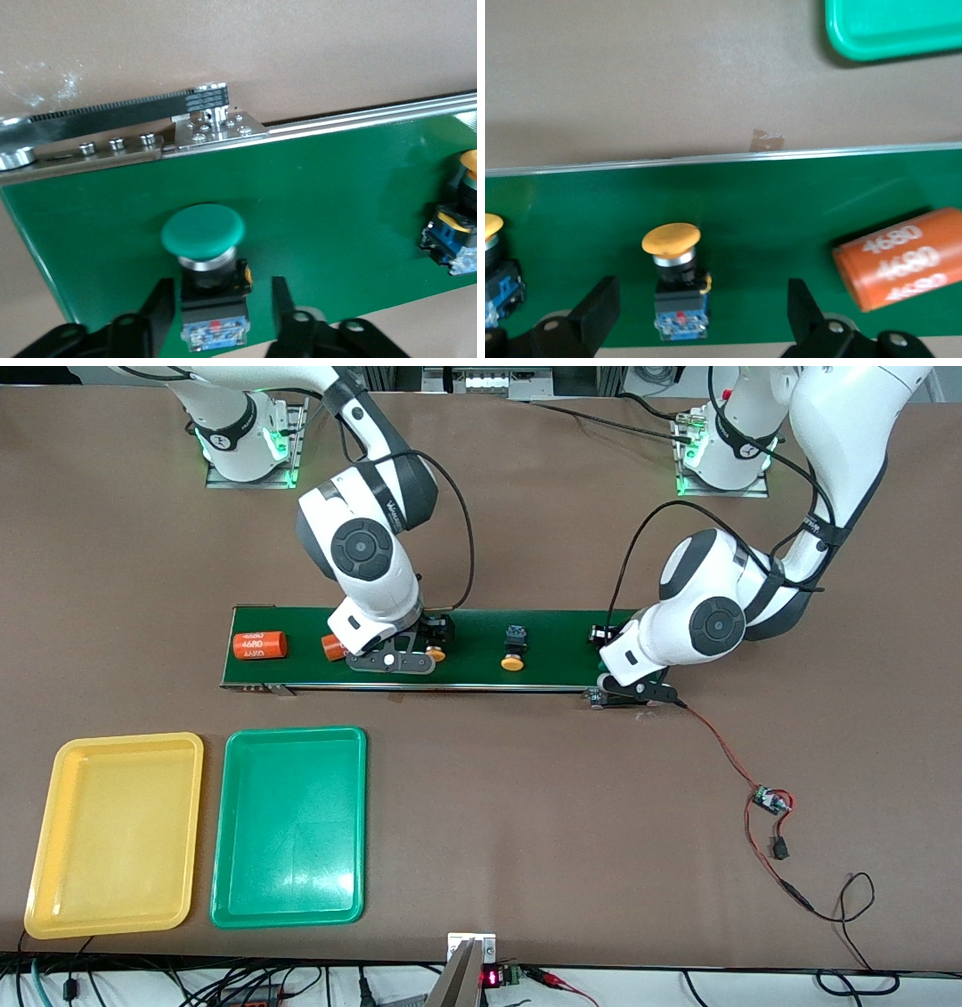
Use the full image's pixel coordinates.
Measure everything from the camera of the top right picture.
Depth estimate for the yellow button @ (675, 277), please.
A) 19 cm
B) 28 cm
A

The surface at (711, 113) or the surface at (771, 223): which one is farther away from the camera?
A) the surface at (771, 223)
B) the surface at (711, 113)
B

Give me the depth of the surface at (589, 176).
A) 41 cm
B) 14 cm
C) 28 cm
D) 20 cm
D

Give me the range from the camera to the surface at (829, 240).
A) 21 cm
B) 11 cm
A

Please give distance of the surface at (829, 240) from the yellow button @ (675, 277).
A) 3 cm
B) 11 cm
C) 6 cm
B

